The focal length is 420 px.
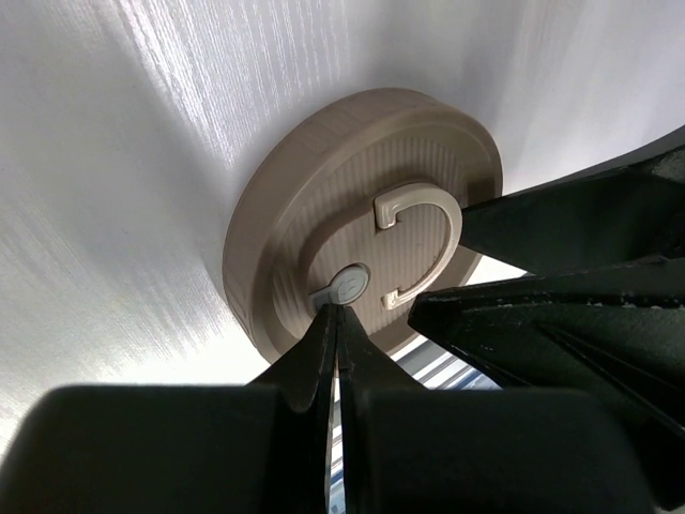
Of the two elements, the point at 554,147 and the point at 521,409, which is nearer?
the point at 521,409

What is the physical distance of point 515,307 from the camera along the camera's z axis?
0.11 m

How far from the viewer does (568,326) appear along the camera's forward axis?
0.346ft

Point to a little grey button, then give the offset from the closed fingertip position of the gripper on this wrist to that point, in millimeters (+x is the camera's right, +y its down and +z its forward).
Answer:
[345,287], offset (2, -10, 1)

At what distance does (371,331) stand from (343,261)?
4.8cm

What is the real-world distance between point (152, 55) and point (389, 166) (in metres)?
0.07

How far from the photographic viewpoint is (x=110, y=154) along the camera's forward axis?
0.325ft

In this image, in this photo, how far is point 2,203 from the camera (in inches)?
3.62

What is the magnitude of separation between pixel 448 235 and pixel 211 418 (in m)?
0.14

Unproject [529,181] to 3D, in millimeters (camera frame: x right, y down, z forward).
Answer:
(96, -41, 215)

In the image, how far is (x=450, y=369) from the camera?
0.967 ft

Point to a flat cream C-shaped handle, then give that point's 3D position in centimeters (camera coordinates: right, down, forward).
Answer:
(407, 193), at (2.1, -2.3, 14.1)

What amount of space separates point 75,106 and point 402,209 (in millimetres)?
97

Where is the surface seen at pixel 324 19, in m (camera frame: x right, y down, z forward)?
(-0.005, -0.064, 0.110)

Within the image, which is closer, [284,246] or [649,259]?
[649,259]

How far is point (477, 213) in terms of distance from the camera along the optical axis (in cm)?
16.7

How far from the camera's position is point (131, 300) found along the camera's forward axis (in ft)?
0.41

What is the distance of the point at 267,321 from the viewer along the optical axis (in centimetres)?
13.6

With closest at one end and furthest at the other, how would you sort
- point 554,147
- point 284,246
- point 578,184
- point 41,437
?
1. point 41,437
2. point 284,246
3. point 578,184
4. point 554,147
